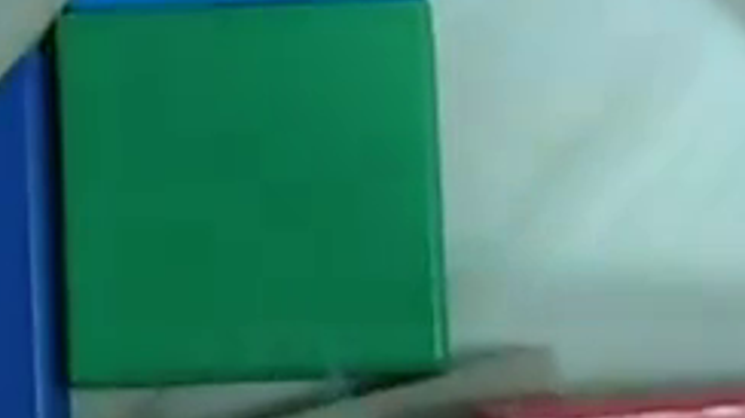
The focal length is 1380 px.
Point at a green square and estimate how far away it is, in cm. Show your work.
Pixel: (248, 147)
Opposite edges: (65, 200), (437, 185)
Size in pixels = sqrt((437 - 65)**2 + (200 - 185)**2) = 372 px
Physical size ~ 3.8 cm
Depth = focal length * physical size / size in pixels = 1380 * 3.8 / 372 = 14.1 cm
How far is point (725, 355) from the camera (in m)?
0.150
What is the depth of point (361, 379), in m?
0.144
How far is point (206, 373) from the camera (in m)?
0.141
